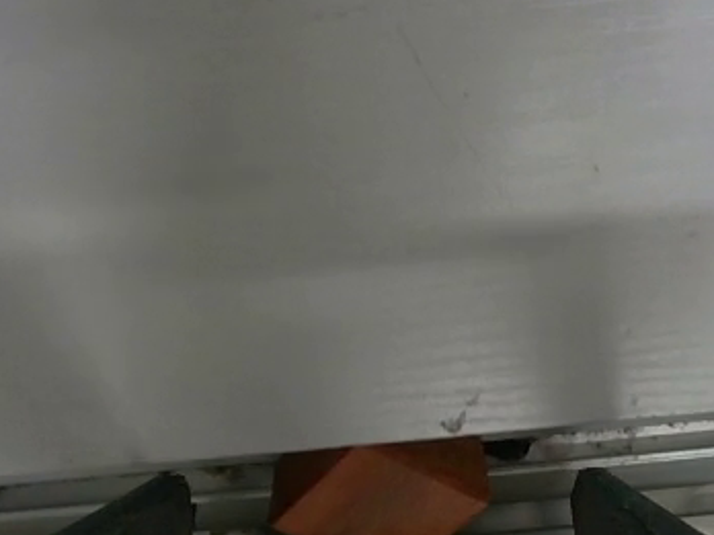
- how much distance between gripper fingers and the reddish-orange block at pixel (x=362, y=501)
(Unit: cm) Format: JSON
- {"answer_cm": 0.5}
